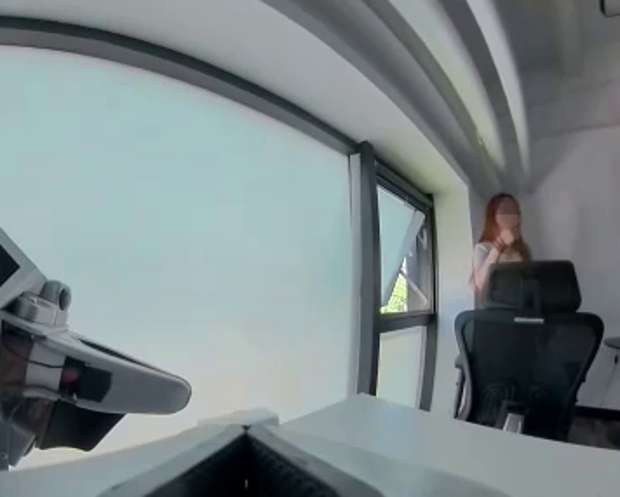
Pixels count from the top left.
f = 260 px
pixel (436, 300)–pixel (432, 224) distance (meters) = 0.556
pixel (63, 243) distance from viewpoint (meters) = 0.472
pixel (352, 374) z distance from camera (meters) = 1.192
pixel (51, 454) z-depth (meters) = 0.325
